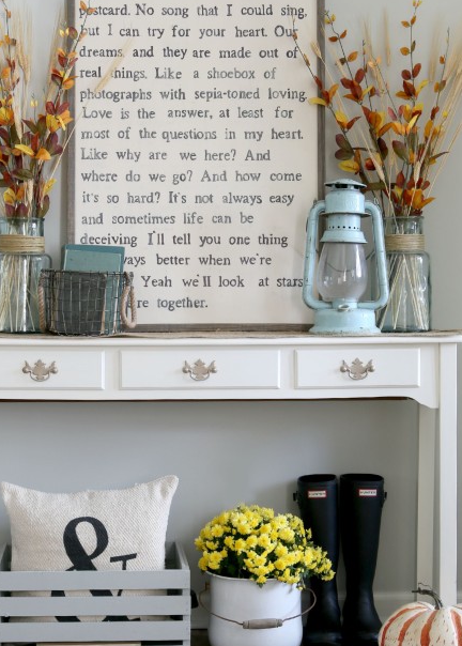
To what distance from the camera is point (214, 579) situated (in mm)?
2587

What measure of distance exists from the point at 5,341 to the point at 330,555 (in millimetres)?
1108

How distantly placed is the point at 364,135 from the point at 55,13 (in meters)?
0.99

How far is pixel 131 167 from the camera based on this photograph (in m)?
2.82

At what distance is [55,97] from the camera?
9.09 feet

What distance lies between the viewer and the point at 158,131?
9.26 feet

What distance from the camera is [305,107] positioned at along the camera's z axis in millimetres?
2838

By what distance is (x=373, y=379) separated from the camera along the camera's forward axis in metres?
2.58

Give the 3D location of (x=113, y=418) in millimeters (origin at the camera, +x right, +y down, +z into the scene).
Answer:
(-355, 290, 2863)

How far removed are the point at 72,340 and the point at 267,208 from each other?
0.74 metres

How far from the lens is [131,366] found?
253 cm

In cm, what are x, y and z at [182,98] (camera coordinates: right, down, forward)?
(-15, -67, 282)

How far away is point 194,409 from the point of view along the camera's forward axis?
288 centimetres

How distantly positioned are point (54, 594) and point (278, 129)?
1477 mm

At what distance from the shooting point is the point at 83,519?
8.45 ft

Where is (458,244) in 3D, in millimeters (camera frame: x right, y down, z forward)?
(695, -241, 2903)

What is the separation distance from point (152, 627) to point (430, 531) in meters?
0.87

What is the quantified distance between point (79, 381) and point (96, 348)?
0.33ft
